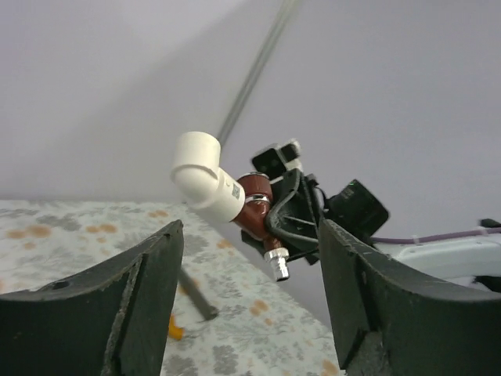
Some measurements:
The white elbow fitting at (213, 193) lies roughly 8.1 cm from the fingertips.
